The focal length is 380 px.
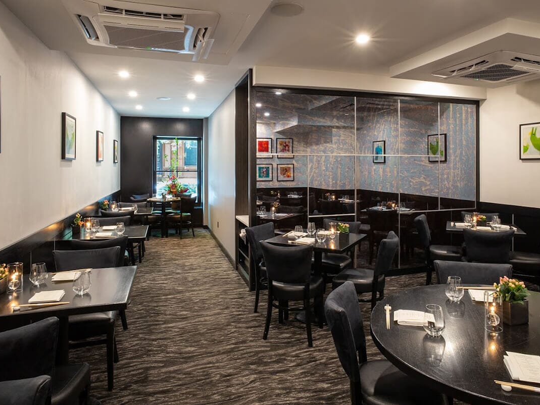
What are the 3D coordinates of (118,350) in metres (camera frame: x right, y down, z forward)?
(-1.31, 1.27, 3.23)

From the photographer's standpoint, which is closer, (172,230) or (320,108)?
(320,108)

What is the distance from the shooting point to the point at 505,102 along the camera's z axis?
5527mm

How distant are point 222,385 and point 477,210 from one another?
4981 millimetres

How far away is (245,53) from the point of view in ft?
13.3

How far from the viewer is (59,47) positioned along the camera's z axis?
11.9 ft

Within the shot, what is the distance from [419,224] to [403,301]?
9.79ft

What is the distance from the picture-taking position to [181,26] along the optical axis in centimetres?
259

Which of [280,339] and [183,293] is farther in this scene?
[183,293]

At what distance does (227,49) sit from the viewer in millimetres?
3393

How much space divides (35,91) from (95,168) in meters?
2.69

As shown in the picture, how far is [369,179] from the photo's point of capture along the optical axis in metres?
5.32

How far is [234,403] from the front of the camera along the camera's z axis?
2488 millimetres

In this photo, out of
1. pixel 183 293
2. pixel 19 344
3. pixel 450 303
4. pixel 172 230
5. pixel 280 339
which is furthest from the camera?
pixel 172 230

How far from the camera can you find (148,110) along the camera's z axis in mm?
8239

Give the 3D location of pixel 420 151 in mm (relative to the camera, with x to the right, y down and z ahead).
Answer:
(2214, -754, 5562)

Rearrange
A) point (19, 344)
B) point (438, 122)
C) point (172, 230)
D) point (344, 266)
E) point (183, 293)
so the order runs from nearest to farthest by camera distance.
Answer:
point (19, 344) < point (344, 266) < point (183, 293) < point (438, 122) < point (172, 230)

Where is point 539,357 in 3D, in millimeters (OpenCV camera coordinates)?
(1098, 633, 1544)

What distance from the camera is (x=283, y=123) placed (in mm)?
4916

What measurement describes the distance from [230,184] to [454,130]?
3.60 metres

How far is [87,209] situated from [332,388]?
13.5ft

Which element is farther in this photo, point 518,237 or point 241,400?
point 518,237

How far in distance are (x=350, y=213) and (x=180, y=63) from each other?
117 inches
